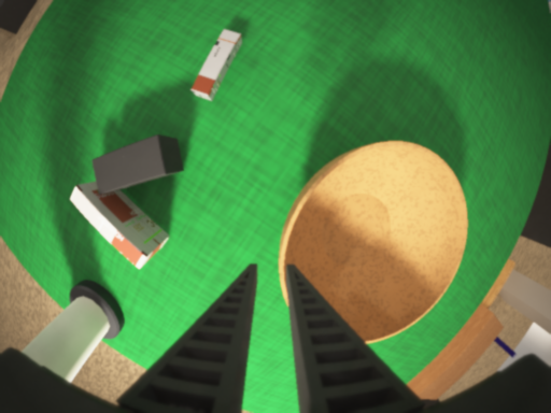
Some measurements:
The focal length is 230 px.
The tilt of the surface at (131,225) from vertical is 0 degrees.
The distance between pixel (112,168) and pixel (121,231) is 54 millimetres.
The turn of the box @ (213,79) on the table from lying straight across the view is 66 degrees.
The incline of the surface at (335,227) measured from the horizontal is 0 degrees.
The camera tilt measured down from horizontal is 78 degrees.
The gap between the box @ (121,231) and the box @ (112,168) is 5 millimetres.
